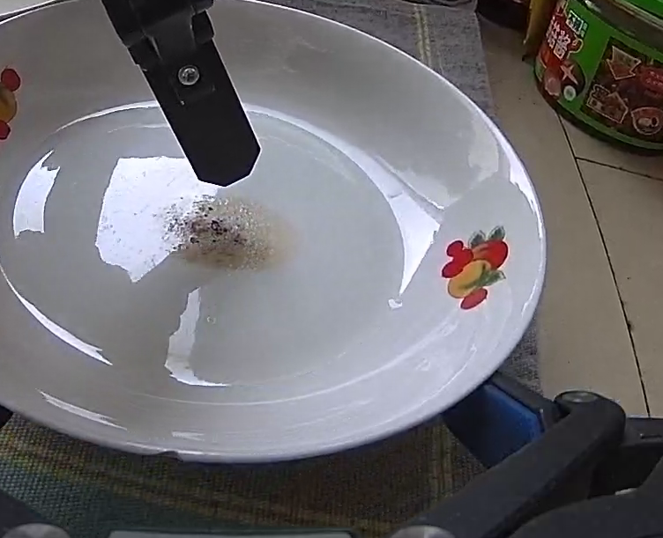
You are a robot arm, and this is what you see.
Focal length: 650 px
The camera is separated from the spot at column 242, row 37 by 0.206 m.
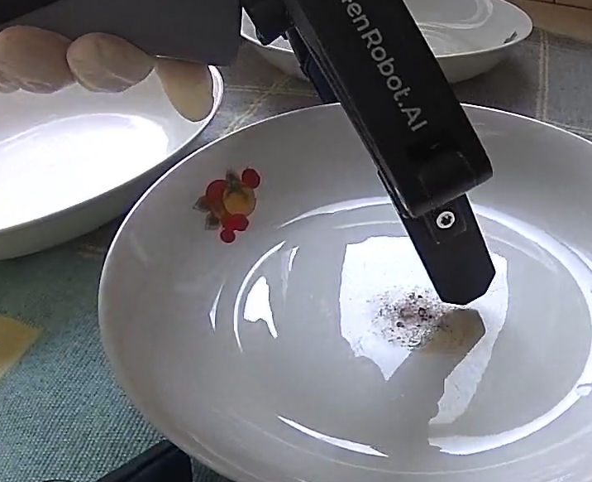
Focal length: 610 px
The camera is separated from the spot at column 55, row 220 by 0.200 m.
